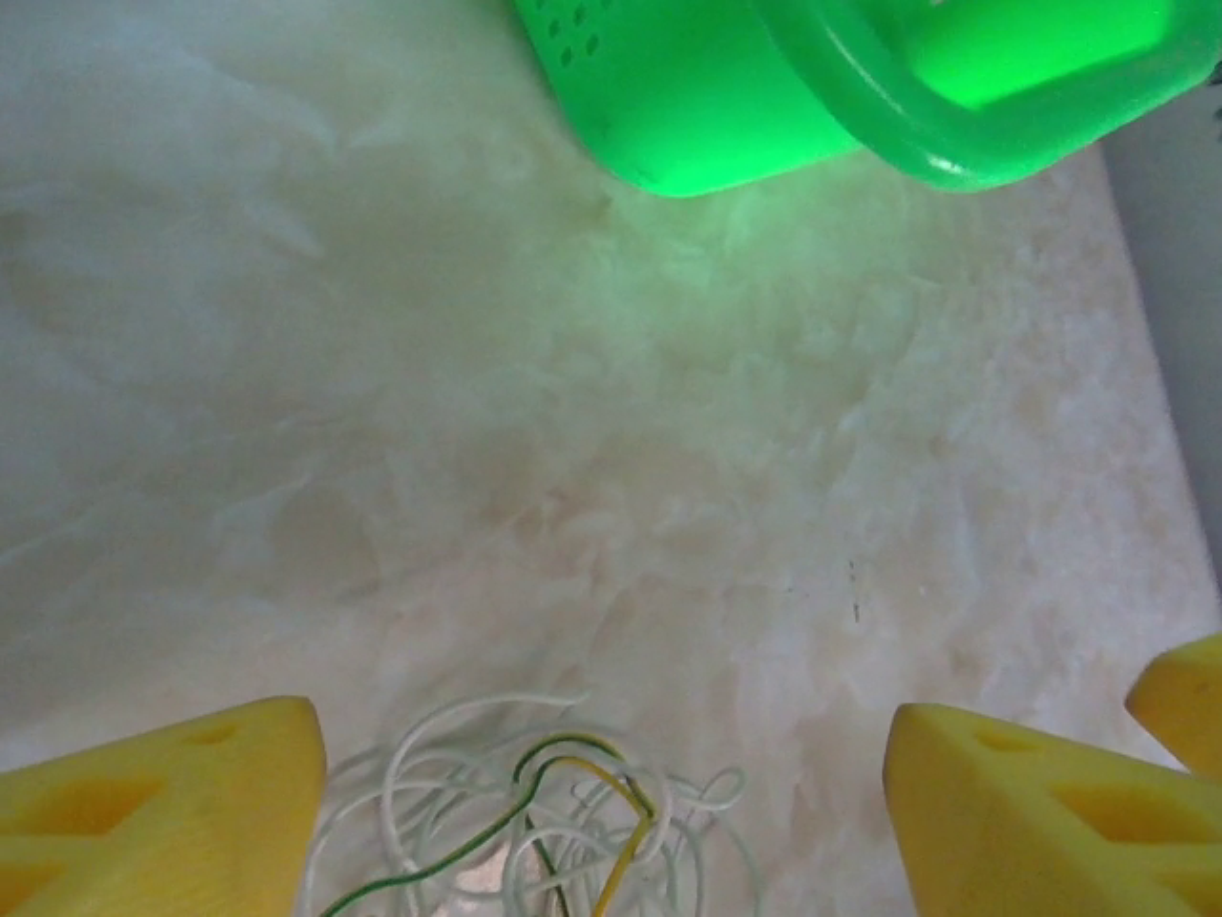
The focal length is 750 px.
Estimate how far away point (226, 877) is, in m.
0.07
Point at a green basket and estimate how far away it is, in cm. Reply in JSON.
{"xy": [694, 96], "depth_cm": 16.1}
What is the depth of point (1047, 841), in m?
0.06
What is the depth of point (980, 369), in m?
0.32
